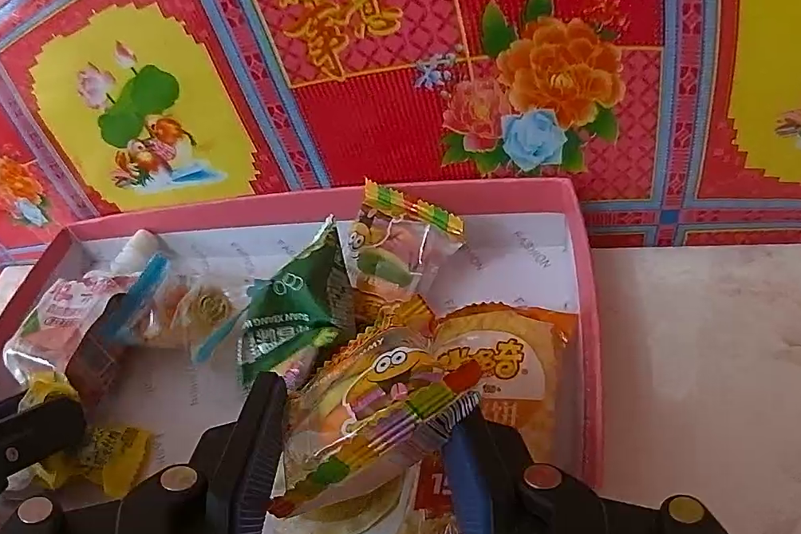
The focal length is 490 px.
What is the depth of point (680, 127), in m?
0.138
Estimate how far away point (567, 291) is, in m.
0.162
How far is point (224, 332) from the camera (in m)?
0.188
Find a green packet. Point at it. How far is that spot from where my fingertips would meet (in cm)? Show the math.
Where the fingertips would meet: at (368, 392), depth ~ 12.9 cm
Green packet: at (298, 311), depth ~ 15.1 cm
Forward = object depth - fingertip depth = 15.1 - 12.9 = 2.2 cm
Right of the fingertips ~ -2.2 cm
Down from the fingertips ~ -2.0 cm
Distance = sqrt(forward**2 + right**2 + down**2) = sqrt(2.2**2 + (-2.2)**2 + (-2.0)**2) = 3.7 cm
